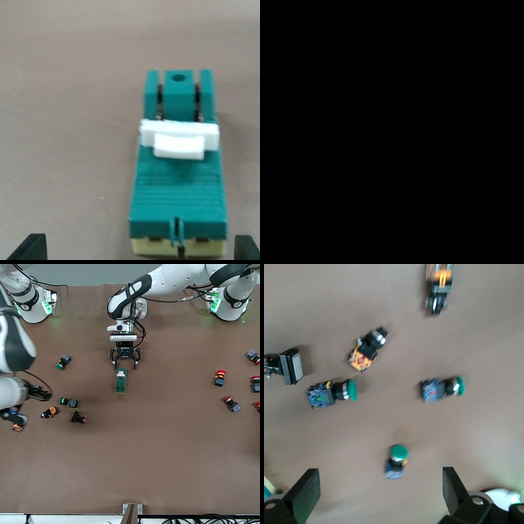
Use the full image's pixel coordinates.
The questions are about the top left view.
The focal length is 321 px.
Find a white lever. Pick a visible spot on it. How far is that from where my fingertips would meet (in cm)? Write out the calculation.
Where the fingertips would meet: at (140, 253), depth ≈ 16.4 cm
White lever: at (180, 141), depth ≈ 16.5 cm
Forward = object depth - fingertip depth = 16.5 - 16.4 = 0.1 cm
Right of the fingertips ≈ 2.1 cm
Down from the fingertips ≈ -5.7 cm
Straight-line distance = √(forward² + right² + down²) = √(0.1² + 2.1² + (-5.7)²) = 6.1 cm
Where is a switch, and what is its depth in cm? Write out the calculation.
Pixel: (180, 169)
Opposite edges: (136, 163), (221, 163)
Size in the image = 221 - 136 = 85 px
Physical size ≈ 4.3 cm
Distance = focal length · physical size / size in the image = 321 · 4.3 / 85 = 16.2 cm
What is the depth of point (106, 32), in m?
0.383
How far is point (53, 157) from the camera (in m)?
0.218
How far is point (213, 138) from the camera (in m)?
0.167
